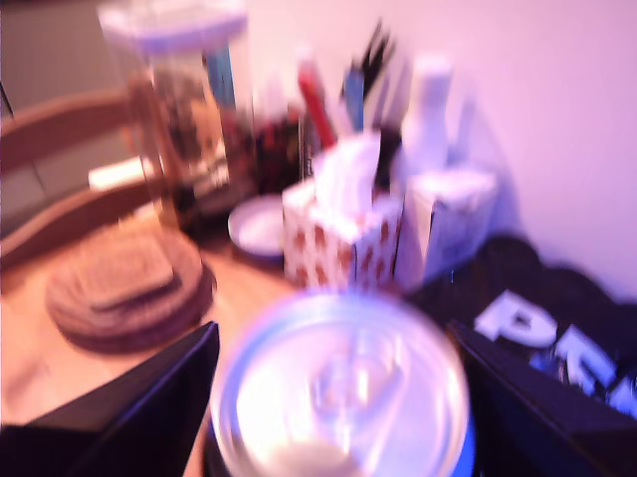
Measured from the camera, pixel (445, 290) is 433 millimeters away.
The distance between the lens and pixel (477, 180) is 517 millimeters.
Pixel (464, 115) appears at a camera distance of 527 millimeters.
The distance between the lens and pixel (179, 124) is 590 millimeters.
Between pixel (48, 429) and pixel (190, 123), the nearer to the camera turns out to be pixel (48, 429).
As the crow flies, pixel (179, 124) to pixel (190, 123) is 17 millimeters.
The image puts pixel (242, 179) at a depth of 704 millimeters.
